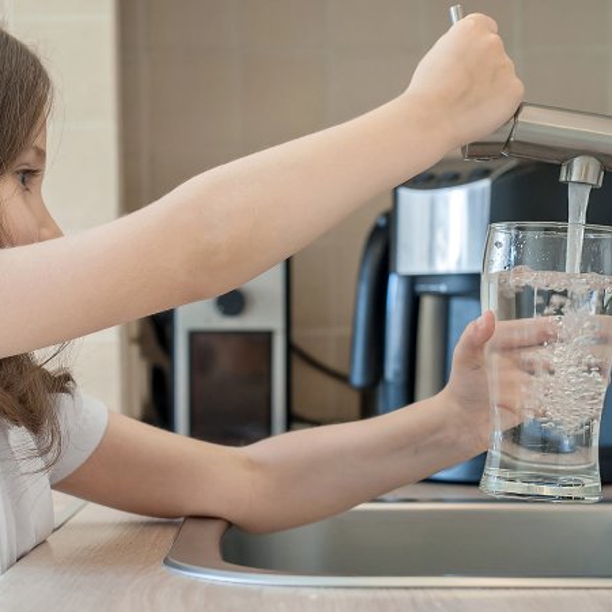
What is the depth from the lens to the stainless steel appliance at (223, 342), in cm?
153.0
